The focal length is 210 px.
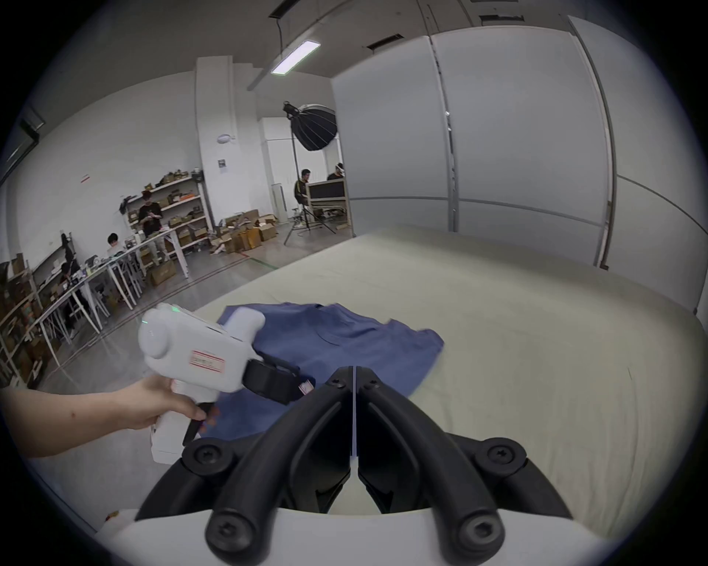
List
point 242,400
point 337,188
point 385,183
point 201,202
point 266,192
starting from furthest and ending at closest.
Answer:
point 266,192 > point 201,202 > point 337,188 > point 385,183 > point 242,400

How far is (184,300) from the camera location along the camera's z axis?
1.82m

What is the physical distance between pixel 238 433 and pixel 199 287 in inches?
99.23

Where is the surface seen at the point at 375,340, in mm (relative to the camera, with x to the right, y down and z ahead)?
(38, 102, 365)

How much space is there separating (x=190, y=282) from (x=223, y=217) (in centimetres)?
264.4

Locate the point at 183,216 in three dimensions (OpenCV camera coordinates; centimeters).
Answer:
(-403.0, -159.0, 374.5)

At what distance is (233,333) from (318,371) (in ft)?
0.49

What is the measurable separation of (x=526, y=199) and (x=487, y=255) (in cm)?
65.3

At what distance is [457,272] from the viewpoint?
562 mm

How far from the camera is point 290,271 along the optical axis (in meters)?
0.72

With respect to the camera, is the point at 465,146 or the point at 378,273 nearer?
the point at 378,273

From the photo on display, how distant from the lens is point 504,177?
896 mm

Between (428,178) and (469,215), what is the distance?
1.188 ft

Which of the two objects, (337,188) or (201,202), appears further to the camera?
(201,202)

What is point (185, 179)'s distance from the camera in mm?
3458

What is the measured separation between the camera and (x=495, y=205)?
1.01 meters

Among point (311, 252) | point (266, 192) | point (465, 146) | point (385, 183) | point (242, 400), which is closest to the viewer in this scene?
point (242, 400)

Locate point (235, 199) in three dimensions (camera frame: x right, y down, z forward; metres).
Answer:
(-2.892, -2.044, 4.351)

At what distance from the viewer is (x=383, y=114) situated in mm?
1199

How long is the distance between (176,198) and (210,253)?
1.79 meters

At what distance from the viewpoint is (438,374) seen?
0.29 meters

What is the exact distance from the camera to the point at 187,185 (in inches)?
143.17

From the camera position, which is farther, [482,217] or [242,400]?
[482,217]
